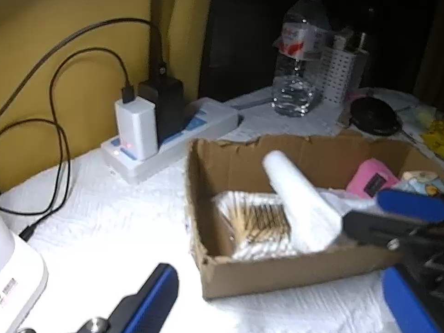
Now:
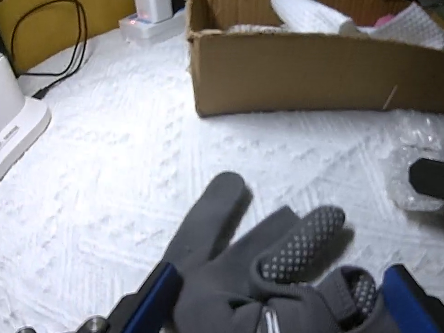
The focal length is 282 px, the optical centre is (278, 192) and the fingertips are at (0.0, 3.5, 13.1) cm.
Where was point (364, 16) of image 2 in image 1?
[348, 162]
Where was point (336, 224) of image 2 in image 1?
out of view
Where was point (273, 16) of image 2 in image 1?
[265, 179]
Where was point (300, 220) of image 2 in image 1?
out of view
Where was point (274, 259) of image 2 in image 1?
out of view
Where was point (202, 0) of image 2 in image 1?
[194, 157]
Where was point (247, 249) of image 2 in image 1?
out of view
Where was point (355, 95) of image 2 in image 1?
[340, 271]
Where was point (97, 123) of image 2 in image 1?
[98, 289]
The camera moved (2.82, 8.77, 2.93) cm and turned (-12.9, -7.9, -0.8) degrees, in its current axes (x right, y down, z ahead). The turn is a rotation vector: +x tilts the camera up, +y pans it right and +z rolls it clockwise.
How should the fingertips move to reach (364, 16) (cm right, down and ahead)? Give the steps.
Match in image 1: (348, 162)
Lens distortion: too large to triangulate
Estimated depth: about 24.5 cm
Right of the camera: about 9.1 cm
Down from the camera: about -18.5 cm
From the fingertips = (right, down, depth) - fingertips = (9.1, -18.5, 24.5) - (0.0, 3.5, 13.1) = (9.1, -22.0, 11.4) cm
Between the fingers? no
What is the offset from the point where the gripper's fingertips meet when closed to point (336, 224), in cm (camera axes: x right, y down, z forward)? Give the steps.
Match in image 1: out of view, so can't triangulate
Estimated depth: about 13.0 cm
Right of the camera = (x - centre x) * depth / focal length = (336 - 278) * 13.0 / 282 = 2.7 cm
Down from the camera = (y - centre y) * depth / focal length = (224 - 192) * 13.0 / 282 = 1.5 cm
From the fingertips = (right, down, depth) - fingertips = (2.7, 1.5, 13.0) - (0.0, 3.5, 13.1) = (2.7, -2.0, -0.1) cm
Between the fingers? no
